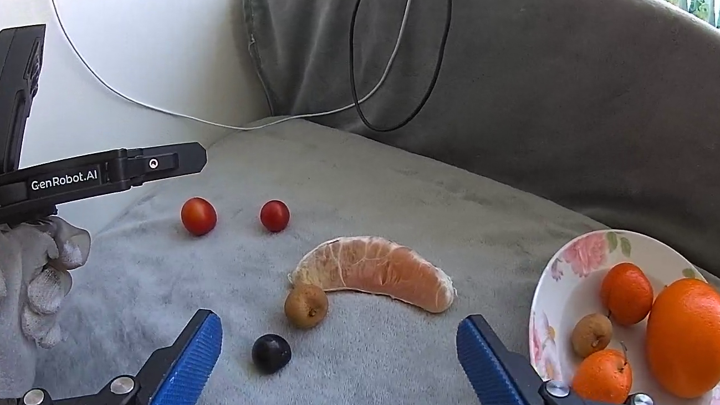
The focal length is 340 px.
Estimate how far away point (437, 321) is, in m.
0.202
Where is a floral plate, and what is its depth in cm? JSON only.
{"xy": [589, 252], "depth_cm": 18.5}
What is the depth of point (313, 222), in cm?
28.3
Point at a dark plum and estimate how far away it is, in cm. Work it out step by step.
Location: (271, 353)
Endpoints: (256, 339), (284, 367)
Size in the image = sqrt((284 - 256)^2 + (367 - 339)^2) = 40 px
Physical size: about 2.3 cm
Distance from the camera = focal length * physical size / size in the image = 340 * 2.3 / 40 = 19.5 cm
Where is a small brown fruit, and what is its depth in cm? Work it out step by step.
Location: (306, 306)
Endpoints: (305, 329), (307, 283)
Size in the image = sqrt((307 - 305)^2 + (329 - 283)^2) = 46 px
Physical size: about 2.9 cm
Distance from the camera = focal length * physical size / size in the image = 340 * 2.9 / 46 = 21.4 cm
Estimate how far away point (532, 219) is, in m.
0.245
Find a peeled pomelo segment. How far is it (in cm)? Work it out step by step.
Location: (378, 272)
Endpoints: (303, 256), (452, 283)
Size in the image = sqrt((452 - 303)^2 + (283 - 256)^2) = 151 px
Physical size: about 10.2 cm
Distance from the camera = focal length * physical size / size in the image = 340 * 10.2 / 151 = 23.0 cm
